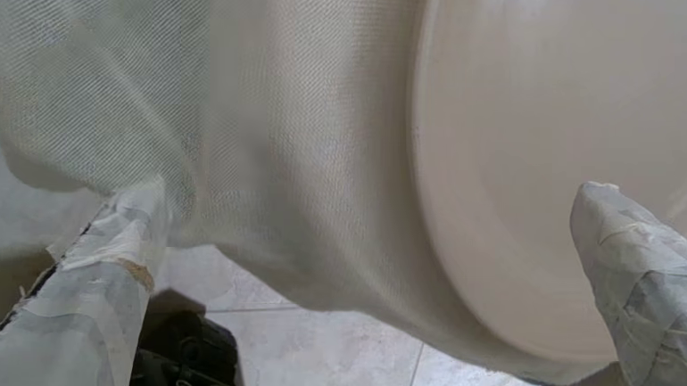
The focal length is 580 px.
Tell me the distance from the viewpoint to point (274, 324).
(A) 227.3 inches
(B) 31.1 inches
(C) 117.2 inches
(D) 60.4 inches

B

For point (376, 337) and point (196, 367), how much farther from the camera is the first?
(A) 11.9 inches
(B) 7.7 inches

A

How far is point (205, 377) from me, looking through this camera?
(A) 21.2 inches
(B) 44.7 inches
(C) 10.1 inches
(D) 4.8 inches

A

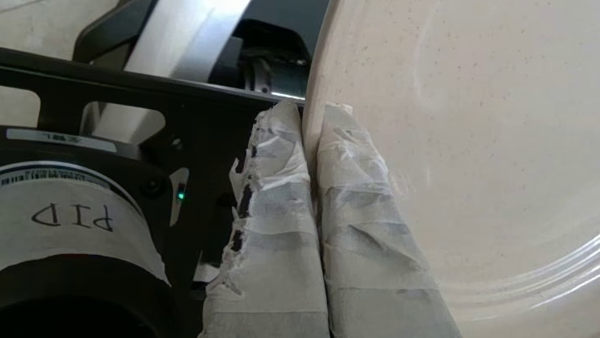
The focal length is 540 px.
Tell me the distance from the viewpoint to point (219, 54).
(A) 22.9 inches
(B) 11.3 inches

A

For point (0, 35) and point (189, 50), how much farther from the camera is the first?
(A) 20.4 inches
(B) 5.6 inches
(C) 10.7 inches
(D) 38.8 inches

B

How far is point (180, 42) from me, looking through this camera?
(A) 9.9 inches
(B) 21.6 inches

B

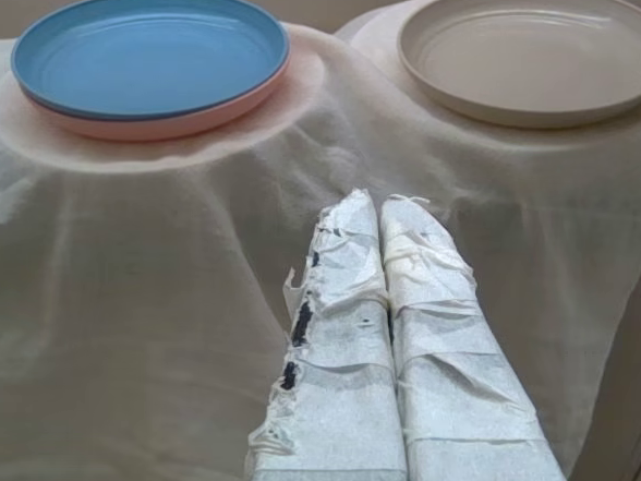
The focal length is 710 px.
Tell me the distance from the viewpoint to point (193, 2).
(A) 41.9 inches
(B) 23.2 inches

B

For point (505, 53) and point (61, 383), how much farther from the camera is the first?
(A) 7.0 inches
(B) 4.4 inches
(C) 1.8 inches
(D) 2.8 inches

B

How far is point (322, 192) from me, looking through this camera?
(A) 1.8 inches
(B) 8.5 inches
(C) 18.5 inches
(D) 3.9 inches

C

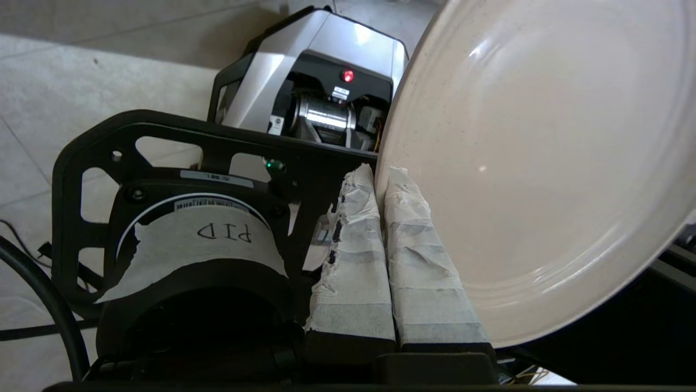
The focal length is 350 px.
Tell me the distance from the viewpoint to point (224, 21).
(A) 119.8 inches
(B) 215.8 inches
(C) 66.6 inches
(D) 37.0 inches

D

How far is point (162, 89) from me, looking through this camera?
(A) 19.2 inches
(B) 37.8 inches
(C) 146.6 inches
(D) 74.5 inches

B

